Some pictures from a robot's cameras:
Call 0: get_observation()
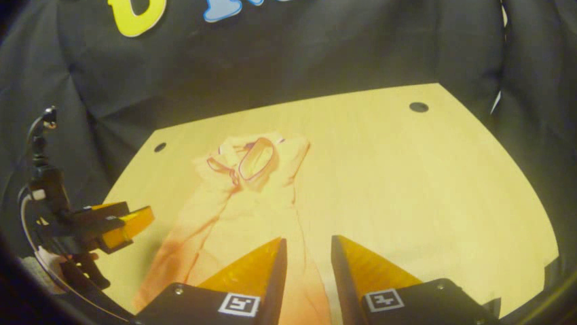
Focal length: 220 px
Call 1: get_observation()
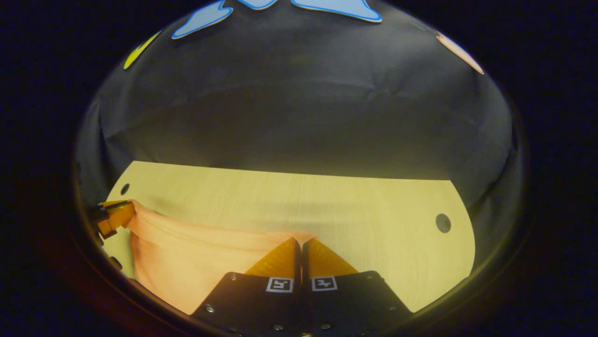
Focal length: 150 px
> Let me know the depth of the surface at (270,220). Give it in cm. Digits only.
21.3
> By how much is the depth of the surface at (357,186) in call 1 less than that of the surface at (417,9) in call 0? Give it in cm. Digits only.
11.9
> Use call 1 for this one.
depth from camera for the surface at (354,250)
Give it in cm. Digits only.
17.6
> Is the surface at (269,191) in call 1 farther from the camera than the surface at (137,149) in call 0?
nope
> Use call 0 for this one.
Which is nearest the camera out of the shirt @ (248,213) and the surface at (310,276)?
surface at (310,276)
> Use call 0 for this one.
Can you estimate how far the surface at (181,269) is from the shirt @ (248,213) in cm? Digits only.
16.9
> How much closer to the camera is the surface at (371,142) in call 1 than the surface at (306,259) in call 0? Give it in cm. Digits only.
4.5
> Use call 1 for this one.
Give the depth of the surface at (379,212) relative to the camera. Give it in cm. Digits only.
22.5
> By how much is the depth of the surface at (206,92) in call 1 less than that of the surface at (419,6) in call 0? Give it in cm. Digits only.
20.5
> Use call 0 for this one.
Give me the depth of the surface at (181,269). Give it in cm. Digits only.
29.0
